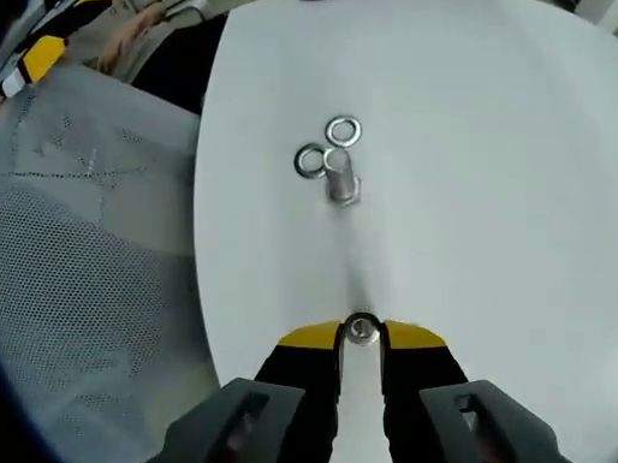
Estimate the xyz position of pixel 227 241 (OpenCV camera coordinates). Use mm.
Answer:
(-81, 10, 244)

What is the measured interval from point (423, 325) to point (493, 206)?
0.129 meters

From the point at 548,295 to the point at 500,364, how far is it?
0.086m

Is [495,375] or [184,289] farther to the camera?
[184,289]

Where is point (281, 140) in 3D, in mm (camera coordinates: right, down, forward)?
(-30, -93, 249)

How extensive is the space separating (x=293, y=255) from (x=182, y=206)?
0.165 meters

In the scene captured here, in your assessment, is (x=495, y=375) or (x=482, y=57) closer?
(x=495, y=375)

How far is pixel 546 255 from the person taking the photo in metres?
0.170

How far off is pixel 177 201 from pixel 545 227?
16.31 inches

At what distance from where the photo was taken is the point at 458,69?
0.220 metres

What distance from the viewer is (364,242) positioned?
0.214m

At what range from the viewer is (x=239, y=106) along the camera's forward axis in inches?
10.71

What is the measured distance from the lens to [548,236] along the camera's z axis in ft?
0.562

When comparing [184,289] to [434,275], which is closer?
[434,275]

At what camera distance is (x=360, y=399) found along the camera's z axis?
0.193 m

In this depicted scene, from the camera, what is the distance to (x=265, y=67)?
0.277 metres

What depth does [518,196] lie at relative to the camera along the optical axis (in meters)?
0.186

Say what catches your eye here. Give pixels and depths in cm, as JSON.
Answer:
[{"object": "white table", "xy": [491, 162], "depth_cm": 19.7}]
